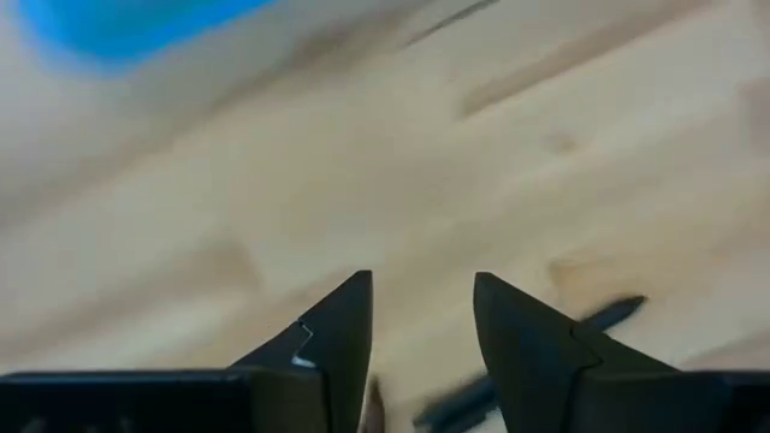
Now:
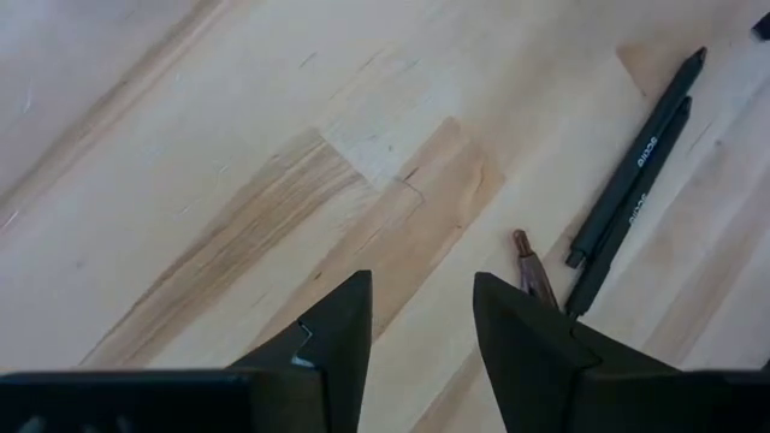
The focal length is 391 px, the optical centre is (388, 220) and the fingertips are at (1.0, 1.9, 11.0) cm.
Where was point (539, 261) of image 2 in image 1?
[384, 412]
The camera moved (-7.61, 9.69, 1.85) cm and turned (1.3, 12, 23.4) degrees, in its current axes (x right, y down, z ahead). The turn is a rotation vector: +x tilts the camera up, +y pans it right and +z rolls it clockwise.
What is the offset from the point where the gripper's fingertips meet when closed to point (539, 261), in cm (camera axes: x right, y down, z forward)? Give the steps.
In image 1: (384, 412)
Lens distortion: small
Corrected for the turn = (384, 412) rotated by (-1.3, -12, -23.4) degrees = (383, 426)
Parallax in y = 426 - 261 = 165 px
Pixels from centre = 426 - 220 = 206 px
Depth = (focal length * move down - pixels from centre * move ahead) / parallax = (391 * 9.69 - 206 * 1.85) / 165 = (3788.79 - 381.1) / 165 = 3407.69 / 165 = 20.7 cm
Right of the camera = (x - centre x) * depth / focal length = (539 - 388) * 20.7 / 391 = 8.0 cm
Down from the camera = (y - centre y) * depth / focal length = (261 - 220) * 20.7 / 391 = 2.2 cm
From the fingertips = (right, down, depth) - fingertips = (8.0, 2.2, 20.7) - (1.0, 1.9, 11.0) = (7.0, 0.3, 9.7) cm
If I closed now, would that point be between the fingertips? no
